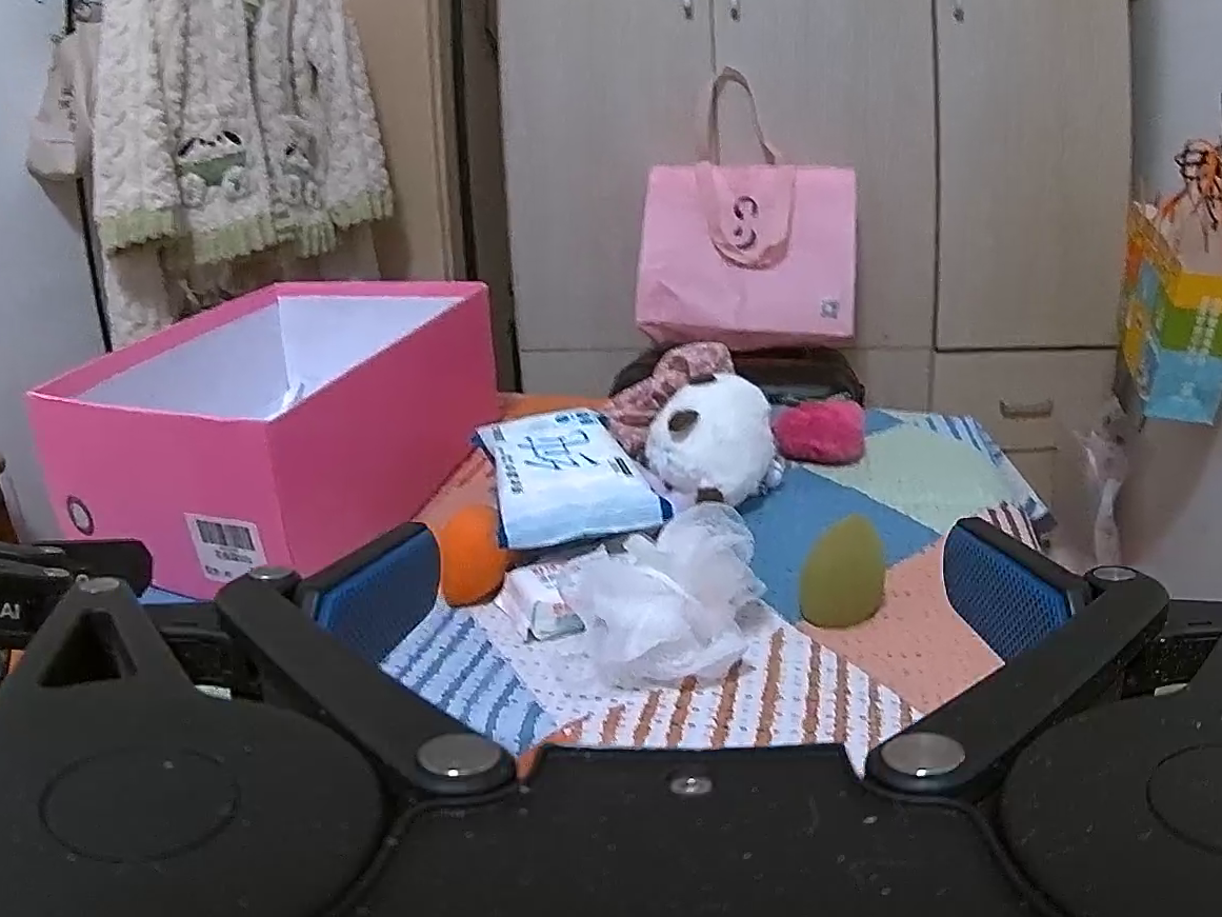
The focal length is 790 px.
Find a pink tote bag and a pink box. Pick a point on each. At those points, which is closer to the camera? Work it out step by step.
Pink tote bag: pixel (745, 260), depth ~ 112.5 cm
Pink box: pixel (289, 421), depth ~ 32.6 cm
Comparison: 32.6 < 112.5
Closer: pink box
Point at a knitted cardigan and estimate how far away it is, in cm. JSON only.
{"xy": [237, 136], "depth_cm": 101.4}
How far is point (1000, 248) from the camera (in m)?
1.20
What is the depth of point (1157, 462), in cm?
106.7
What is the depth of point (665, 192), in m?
1.17
